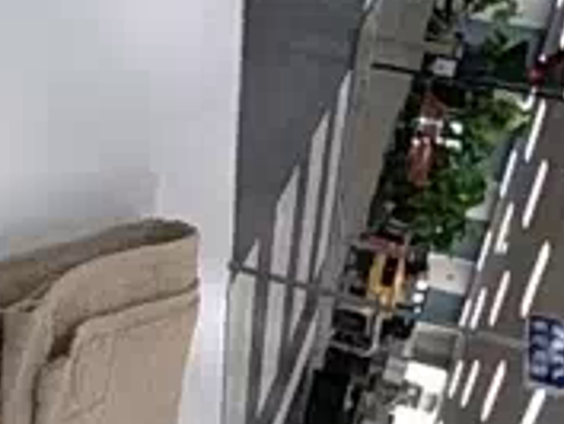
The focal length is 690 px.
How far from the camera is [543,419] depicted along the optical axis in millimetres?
7934

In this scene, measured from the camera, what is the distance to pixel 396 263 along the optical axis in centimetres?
905.5

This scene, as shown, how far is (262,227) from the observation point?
4622 millimetres

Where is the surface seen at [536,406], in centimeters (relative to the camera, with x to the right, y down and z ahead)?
(293.5, 225.9, 838.5)

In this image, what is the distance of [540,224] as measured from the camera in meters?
10.833

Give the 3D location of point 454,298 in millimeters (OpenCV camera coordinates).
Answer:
(4172, 2108, 17526)

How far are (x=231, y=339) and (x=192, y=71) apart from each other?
4.106m

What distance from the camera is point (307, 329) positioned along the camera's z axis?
7.669 metres

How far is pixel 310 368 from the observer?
872.6cm

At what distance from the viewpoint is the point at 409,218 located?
440.62 inches

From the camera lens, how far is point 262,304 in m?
5.116

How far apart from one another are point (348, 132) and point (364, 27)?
1084mm

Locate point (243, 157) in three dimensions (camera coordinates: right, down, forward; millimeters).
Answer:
(-221, -303, 3840)

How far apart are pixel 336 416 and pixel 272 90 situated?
21.990ft

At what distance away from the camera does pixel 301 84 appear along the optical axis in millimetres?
4753
